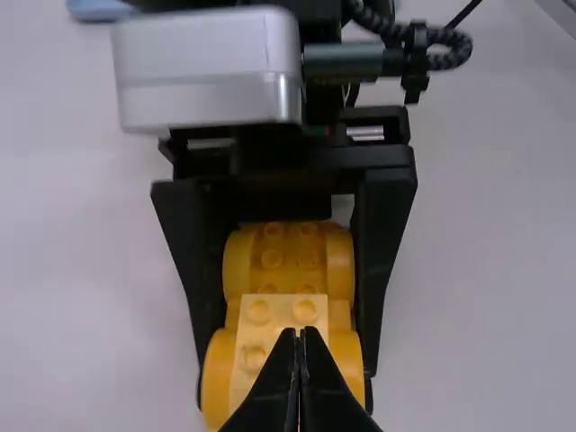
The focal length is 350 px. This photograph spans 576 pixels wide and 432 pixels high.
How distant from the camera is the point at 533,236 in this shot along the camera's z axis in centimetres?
19.1

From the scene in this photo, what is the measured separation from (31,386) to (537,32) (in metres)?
0.473

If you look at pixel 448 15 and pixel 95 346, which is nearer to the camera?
pixel 95 346

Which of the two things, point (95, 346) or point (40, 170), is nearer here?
point (95, 346)

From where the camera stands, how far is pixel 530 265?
7.06 inches

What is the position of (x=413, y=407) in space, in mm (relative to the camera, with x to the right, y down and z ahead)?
(48, 76, 141)

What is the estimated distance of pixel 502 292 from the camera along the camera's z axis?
171mm

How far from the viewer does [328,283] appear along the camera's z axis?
13.6cm

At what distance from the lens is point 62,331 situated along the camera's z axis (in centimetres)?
16.5

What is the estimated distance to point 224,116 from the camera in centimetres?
7.5

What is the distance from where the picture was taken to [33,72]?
1.072ft

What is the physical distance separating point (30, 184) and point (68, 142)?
4.4 cm

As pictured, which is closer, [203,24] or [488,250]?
[203,24]

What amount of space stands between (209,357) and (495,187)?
0.191 metres

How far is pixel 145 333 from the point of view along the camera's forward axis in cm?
16.4

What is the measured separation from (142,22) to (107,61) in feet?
1.057

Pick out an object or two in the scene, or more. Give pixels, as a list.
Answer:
- lighter block [280, 328]

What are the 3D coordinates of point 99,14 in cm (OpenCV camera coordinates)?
(-21.8, -22.8, 38.7)
